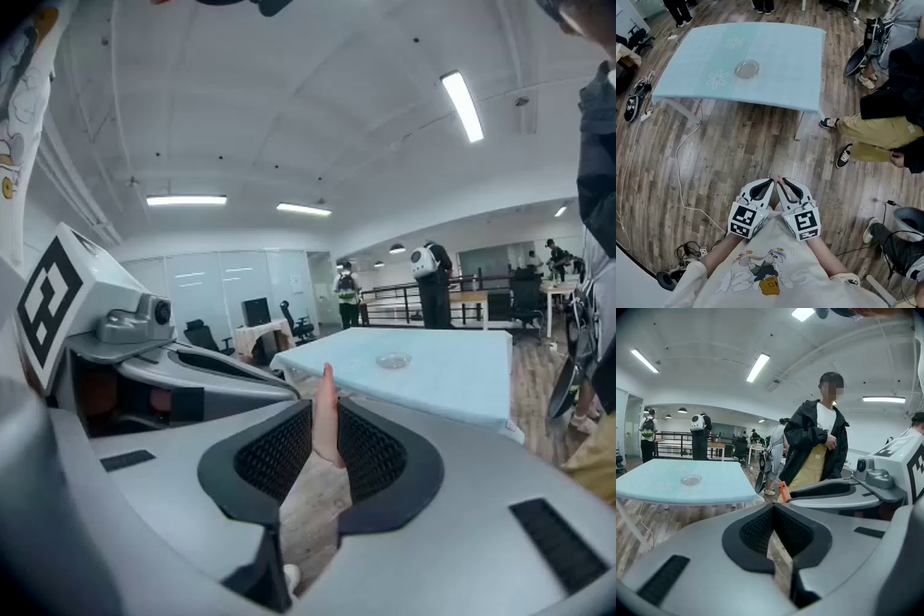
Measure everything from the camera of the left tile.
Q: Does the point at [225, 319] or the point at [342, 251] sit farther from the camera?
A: The point at [342, 251]
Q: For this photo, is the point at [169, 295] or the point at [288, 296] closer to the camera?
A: The point at [169, 295]
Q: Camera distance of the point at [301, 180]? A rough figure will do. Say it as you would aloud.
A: Eleven feet
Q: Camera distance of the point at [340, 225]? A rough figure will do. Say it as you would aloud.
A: Fifteen feet
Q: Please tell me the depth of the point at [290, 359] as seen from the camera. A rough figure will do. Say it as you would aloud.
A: Four feet
